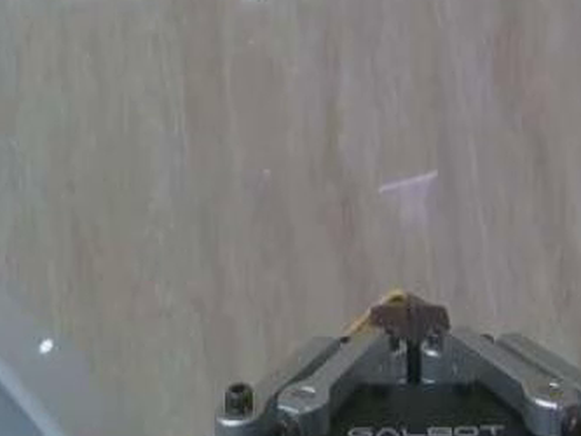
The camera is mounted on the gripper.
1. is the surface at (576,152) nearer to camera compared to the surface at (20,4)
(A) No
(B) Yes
B
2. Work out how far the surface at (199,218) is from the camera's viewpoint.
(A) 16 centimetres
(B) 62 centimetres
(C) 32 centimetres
B
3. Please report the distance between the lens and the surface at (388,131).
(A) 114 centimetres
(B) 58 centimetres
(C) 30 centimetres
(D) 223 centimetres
B
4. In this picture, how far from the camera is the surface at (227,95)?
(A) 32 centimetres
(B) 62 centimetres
B
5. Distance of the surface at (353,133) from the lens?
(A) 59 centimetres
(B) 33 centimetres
A
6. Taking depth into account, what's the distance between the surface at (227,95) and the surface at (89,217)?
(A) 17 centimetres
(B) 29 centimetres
A
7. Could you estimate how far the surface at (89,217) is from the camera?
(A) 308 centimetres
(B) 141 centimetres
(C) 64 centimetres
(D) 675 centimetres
C
